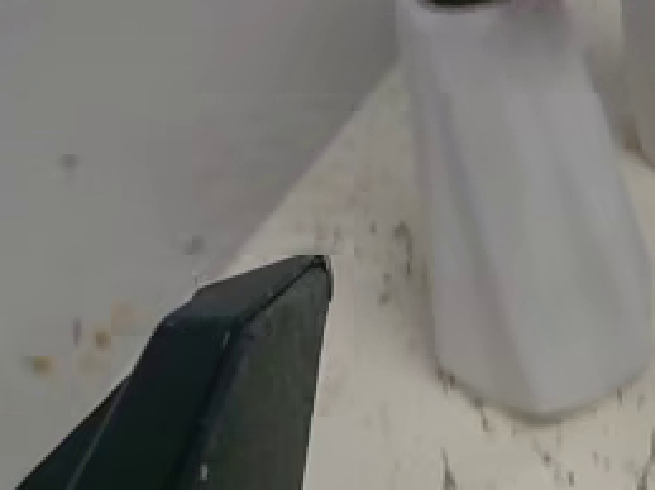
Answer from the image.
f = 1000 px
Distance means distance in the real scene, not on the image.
- point column 241, row 185 distance from point column 107, row 488: 0.397m
- point column 51, row 400 distance from point column 577, row 122: 0.232m
- point column 446, row 372 distance from point column 362, row 334: 0.048m
- relative depth point column 241, row 185 wrt point column 107, row 488: 0.394m
- point column 362, row 334 or point column 577, row 122 in front: point column 577, row 122
- range to point column 446, row 372: 0.332m
